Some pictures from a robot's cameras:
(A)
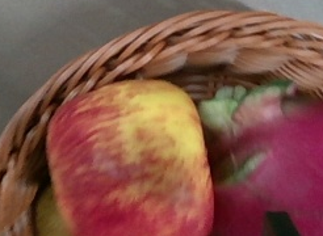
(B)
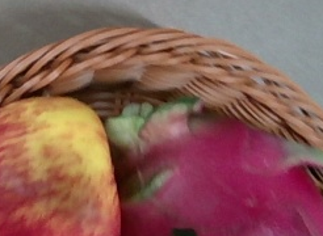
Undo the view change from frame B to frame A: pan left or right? right
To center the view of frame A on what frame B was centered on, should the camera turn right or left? right
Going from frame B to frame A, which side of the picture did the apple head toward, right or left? right
